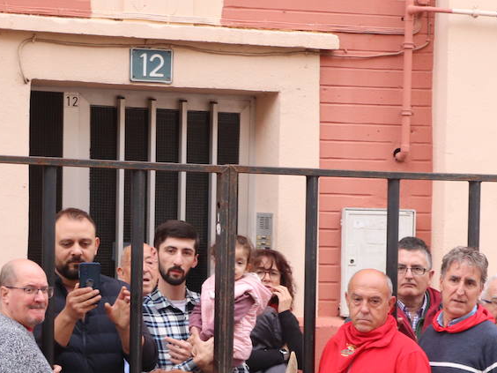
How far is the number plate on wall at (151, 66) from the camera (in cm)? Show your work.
Opposite edges: (129, 66), (172, 66)
Real size ≈ 27.5 cm
Apparent size = 172 - 129 = 43 px
Focal length ≈ 3200 px
Depth = focal length * real size / apparent size = 3200 * 27.5 / 43 = 2046.5 cm
